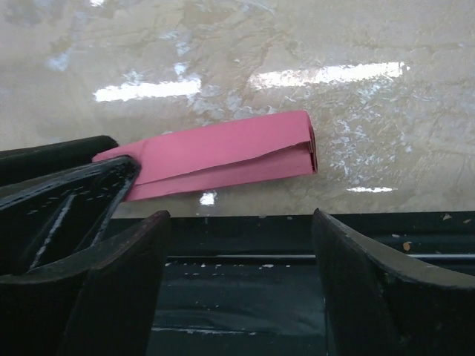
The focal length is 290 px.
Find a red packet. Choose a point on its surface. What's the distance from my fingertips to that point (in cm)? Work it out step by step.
Where the fingertips would meet: pixel (240, 217), depth: about 14.9 cm
Red packet: pixel (268, 147), depth: about 14.1 cm
Ahead = object depth - fingertip depth = 14.1 - 14.9 = -0.8 cm
Right of the fingertips: about 1.3 cm
Down from the fingertips: about -3.5 cm
Straight-line distance = sqrt(ahead^2 + right^2 + down^2) = sqrt((-0.8)^2 + 1.3^2 + (-3.5)^2) = 3.8 cm
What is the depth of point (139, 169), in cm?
16.5
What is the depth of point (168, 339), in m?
0.263
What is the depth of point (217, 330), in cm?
25.5
